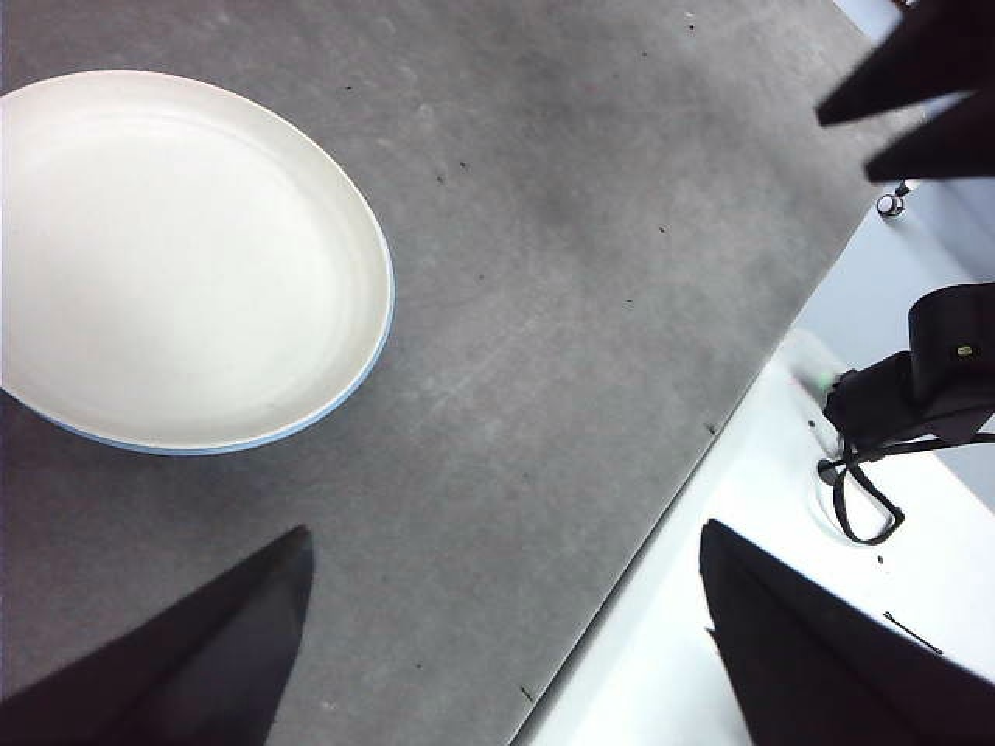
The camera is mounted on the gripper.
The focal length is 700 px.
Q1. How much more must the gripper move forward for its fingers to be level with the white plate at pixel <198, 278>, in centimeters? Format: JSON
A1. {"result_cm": 23.4}

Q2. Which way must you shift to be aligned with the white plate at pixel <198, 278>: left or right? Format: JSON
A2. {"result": "left"}

